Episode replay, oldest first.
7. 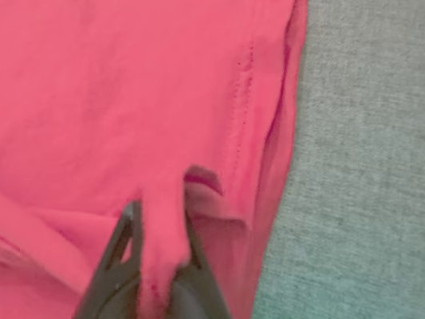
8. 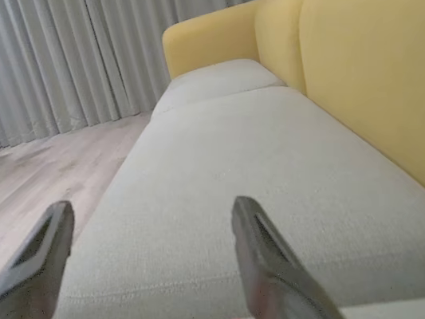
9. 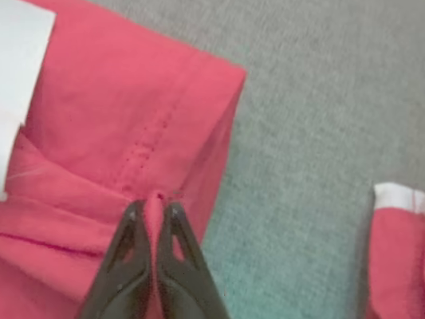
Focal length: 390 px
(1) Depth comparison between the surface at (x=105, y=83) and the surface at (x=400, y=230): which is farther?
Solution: the surface at (x=400, y=230)
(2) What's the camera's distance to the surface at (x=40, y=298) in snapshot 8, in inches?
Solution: roughly 3in
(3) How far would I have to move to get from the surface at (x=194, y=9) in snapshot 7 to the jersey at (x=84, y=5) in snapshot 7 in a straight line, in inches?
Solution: roughly 2in
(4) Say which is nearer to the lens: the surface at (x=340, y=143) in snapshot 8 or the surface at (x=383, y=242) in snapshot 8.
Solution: the surface at (x=383, y=242) in snapshot 8
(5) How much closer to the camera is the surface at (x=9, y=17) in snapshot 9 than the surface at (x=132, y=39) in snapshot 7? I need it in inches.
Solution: 3in
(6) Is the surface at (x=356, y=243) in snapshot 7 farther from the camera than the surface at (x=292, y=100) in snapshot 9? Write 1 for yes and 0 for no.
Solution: 0
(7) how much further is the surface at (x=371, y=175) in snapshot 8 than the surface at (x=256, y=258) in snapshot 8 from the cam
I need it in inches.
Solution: roughly 21in
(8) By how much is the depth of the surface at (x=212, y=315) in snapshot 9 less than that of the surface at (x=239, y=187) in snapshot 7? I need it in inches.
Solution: 3in
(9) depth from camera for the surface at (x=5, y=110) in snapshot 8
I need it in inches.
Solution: roughly 140in
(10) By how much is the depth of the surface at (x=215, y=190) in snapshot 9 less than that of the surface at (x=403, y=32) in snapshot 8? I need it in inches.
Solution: 21in
